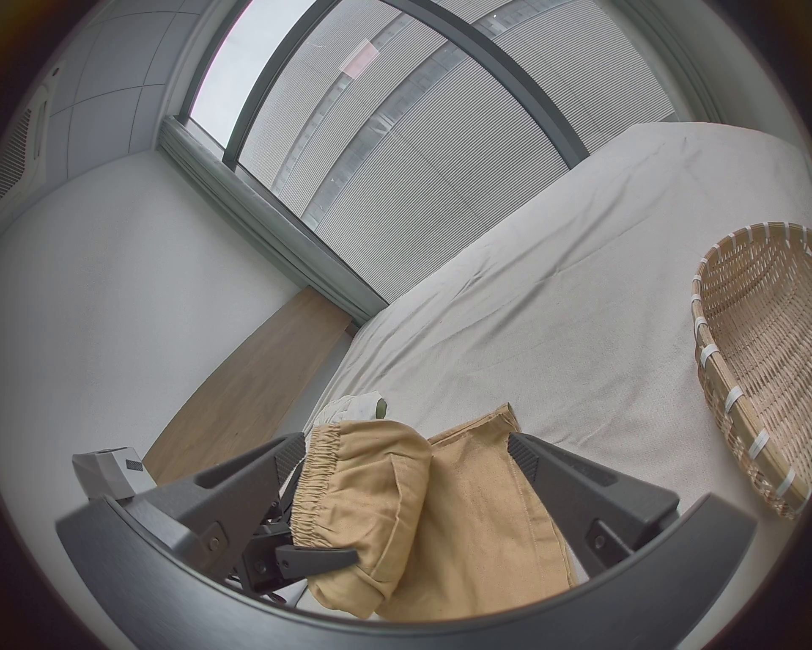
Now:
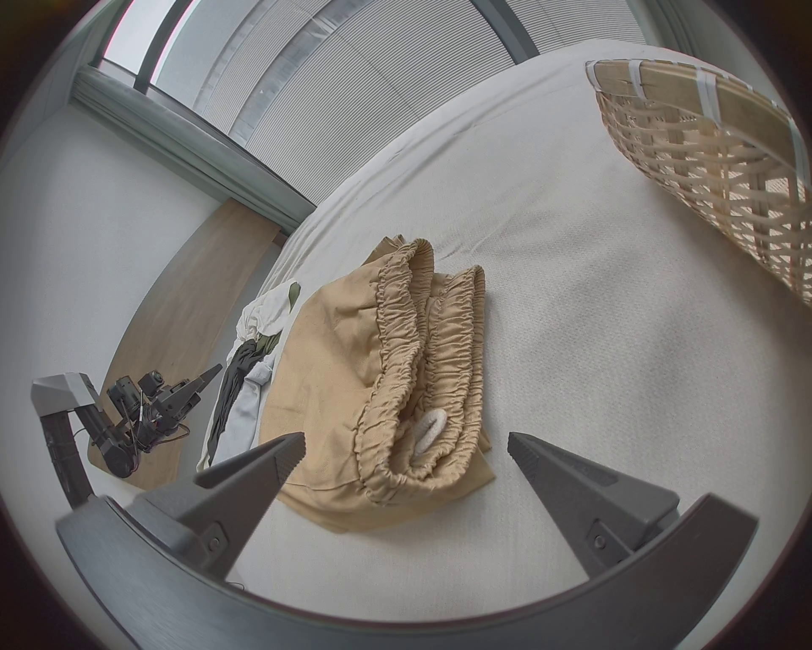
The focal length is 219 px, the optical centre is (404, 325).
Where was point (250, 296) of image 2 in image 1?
[322, 385]
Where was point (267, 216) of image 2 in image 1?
[340, 307]
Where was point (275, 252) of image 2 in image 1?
[347, 341]
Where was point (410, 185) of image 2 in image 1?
[505, 334]
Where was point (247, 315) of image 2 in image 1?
[328, 417]
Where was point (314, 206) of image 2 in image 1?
[385, 302]
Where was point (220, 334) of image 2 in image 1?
[287, 415]
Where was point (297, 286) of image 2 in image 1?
[383, 403]
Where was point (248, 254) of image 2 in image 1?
[322, 342]
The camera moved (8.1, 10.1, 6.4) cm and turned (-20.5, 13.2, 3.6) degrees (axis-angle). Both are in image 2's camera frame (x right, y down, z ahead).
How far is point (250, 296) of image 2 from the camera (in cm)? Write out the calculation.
Same point in image 1: (322, 385)
Lens distortion: too large to triangulate
Depth by eye ~ 99.9 cm
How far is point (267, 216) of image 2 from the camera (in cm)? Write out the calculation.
Same point in image 1: (340, 307)
Lens distortion: too large to triangulate
Depth by eye ~ 112.4 cm
